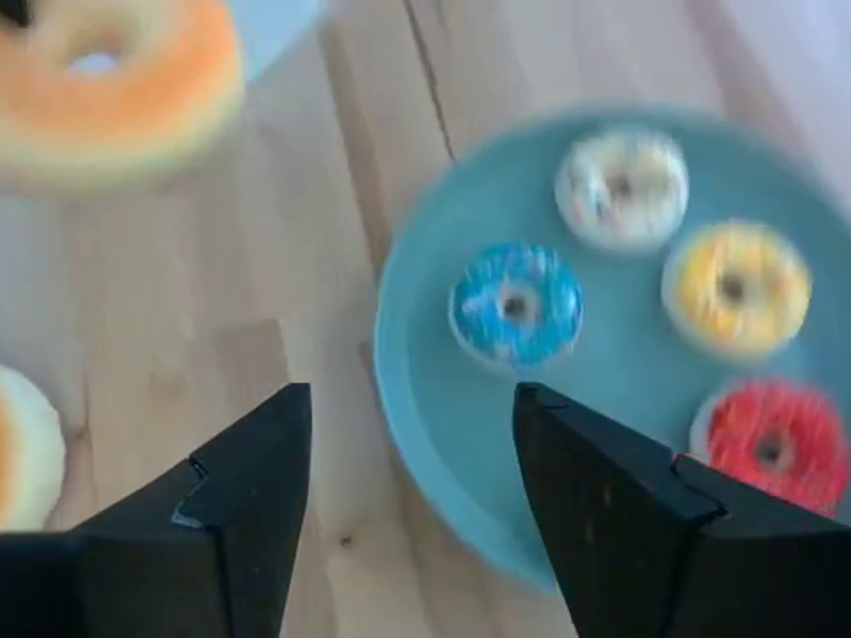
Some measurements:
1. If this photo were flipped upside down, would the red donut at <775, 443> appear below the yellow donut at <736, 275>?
No
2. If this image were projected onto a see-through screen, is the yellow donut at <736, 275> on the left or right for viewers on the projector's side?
Right
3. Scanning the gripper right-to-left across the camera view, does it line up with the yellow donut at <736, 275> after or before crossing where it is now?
Before
